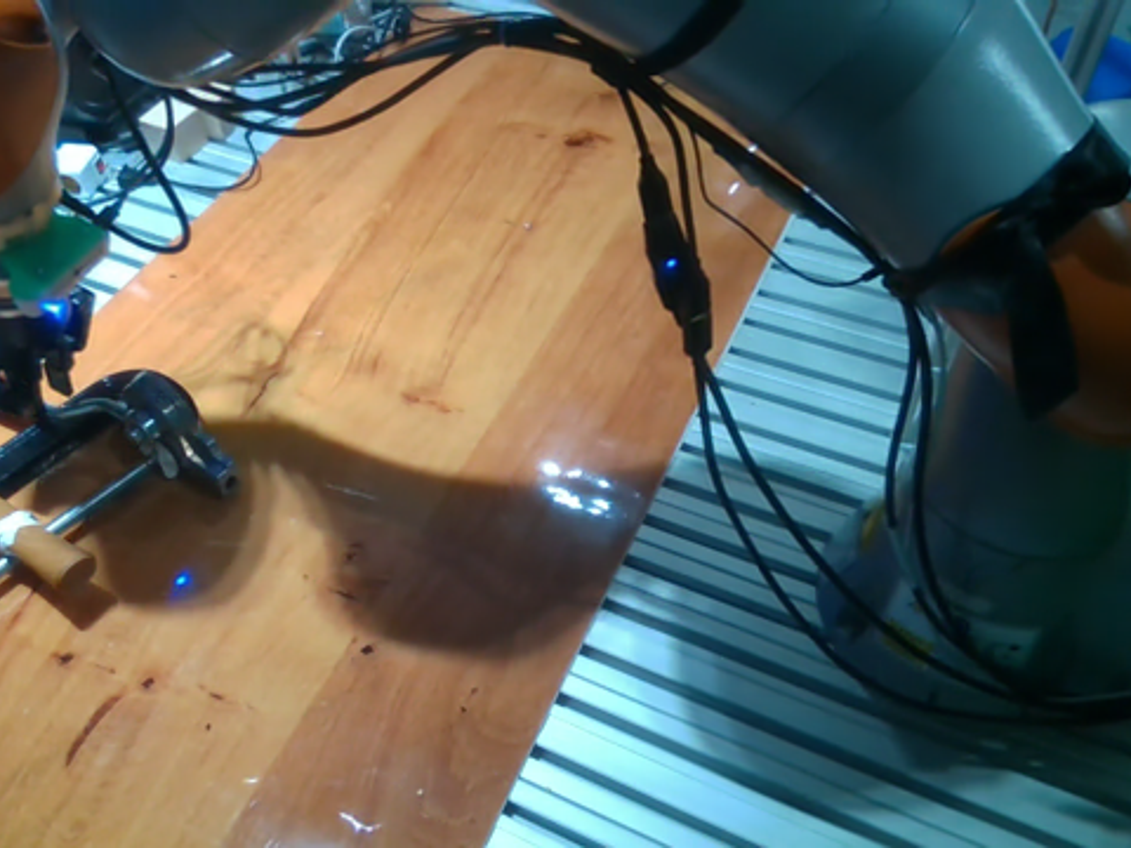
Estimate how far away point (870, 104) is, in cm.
48.9
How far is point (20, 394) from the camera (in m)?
0.90
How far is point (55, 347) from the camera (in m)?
0.90
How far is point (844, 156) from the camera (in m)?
0.51
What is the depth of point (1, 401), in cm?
87.1
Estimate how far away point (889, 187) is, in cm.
50.9
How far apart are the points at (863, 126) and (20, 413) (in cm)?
72.7
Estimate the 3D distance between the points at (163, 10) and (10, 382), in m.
0.48
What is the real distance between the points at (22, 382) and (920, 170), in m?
0.71
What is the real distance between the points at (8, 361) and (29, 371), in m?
0.03
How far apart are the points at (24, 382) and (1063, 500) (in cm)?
76.8
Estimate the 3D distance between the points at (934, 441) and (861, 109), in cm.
27.6
